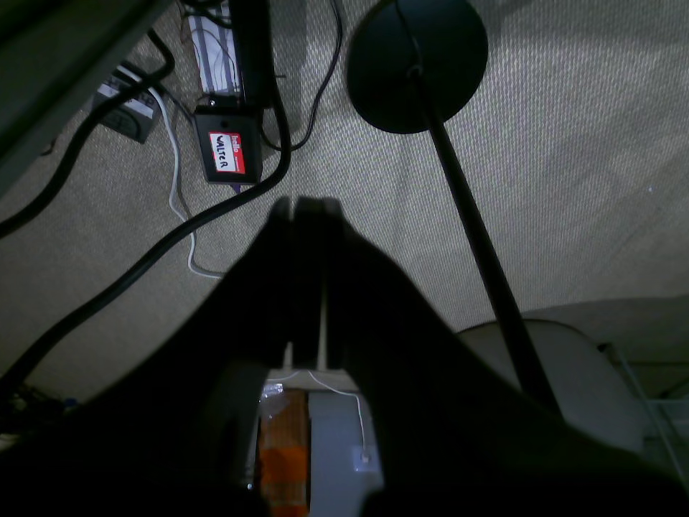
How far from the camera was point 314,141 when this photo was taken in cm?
69.0

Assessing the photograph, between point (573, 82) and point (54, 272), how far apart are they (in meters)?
1.153

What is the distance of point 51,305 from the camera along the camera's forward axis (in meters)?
1.010

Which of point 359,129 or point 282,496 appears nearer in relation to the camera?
point 359,129

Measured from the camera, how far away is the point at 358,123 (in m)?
0.671

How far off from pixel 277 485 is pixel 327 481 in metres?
0.190

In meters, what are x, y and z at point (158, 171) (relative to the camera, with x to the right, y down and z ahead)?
(-0.350, -0.164, 0.715)

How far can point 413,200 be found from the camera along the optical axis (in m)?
0.805

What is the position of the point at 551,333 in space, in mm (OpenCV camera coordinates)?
(597, 218, 1188)

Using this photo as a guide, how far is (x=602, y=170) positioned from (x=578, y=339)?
0.634 metres

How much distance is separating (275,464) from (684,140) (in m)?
1.499

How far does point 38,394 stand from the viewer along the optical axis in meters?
1.447

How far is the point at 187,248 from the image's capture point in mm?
871

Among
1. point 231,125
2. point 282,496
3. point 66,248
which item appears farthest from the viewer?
point 282,496

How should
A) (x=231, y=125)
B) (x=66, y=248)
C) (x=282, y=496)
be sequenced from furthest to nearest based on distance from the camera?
(x=282, y=496) > (x=66, y=248) > (x=231, y=125)

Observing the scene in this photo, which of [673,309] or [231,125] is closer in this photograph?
[231,125]

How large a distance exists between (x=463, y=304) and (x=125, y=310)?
922 millimetres

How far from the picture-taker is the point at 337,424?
1.596 m

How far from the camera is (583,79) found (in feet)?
2.122

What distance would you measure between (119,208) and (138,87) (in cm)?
28.8

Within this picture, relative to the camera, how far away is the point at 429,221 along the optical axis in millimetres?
849

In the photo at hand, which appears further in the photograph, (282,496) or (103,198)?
(282,496)

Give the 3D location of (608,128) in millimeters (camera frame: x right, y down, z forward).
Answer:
(458, -227, 718)
